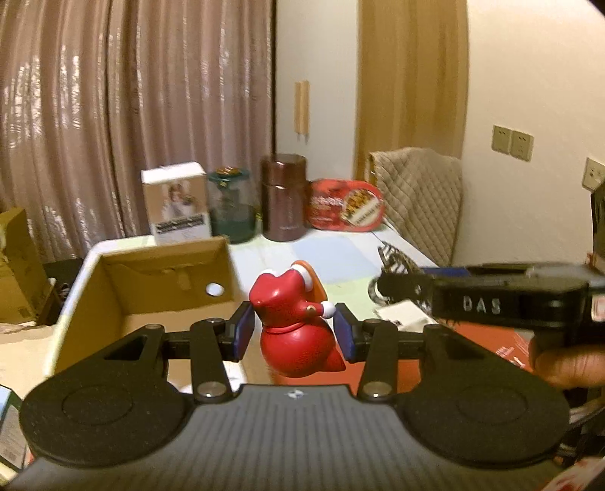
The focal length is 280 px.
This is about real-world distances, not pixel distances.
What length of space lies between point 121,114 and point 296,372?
4.736 ft

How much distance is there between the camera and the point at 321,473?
3.6cm

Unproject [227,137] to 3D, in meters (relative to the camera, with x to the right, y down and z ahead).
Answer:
(-0.354, -0.534, 1.379)

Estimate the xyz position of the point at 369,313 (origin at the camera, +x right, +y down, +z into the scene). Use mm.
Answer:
(127, 125, 460)

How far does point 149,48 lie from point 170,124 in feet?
1.49

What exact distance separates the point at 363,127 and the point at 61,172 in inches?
60.66

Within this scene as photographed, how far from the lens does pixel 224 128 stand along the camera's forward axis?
4.424 ft

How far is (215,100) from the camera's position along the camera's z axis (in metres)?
1.28

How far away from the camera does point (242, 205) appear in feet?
2.09

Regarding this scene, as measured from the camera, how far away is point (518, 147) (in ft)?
2.26

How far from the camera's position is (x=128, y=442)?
37 millimetres

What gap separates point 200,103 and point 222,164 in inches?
13.97

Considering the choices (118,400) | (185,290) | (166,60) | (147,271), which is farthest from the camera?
(166,60)

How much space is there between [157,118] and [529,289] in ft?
5.13

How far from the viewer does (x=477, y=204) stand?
2.997 feet

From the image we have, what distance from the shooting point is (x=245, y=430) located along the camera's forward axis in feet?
0.15

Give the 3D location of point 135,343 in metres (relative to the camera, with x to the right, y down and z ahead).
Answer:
(-0.055, 0.036, 0.082)

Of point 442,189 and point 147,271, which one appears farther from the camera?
point 442,189

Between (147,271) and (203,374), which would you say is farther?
(147,271)

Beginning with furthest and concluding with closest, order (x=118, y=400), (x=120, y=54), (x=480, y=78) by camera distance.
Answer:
(x=120, y=54)
(x=480, y=78)
(x=118, y=400)

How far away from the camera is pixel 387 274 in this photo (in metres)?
0.20

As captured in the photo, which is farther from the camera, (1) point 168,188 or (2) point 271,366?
(1) point 168,188

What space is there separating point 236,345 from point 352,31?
859 millimetres
